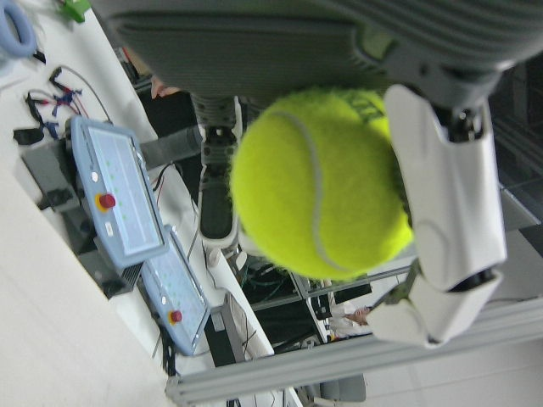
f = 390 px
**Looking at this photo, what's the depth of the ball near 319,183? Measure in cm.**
9.5 centimetres

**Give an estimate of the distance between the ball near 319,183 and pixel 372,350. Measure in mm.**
584 millimetres

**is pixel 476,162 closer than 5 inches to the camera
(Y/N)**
Y

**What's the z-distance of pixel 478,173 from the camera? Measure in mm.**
77 millimetres

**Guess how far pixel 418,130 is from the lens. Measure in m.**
0.078 metres

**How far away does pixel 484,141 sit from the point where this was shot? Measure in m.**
0.075 metres

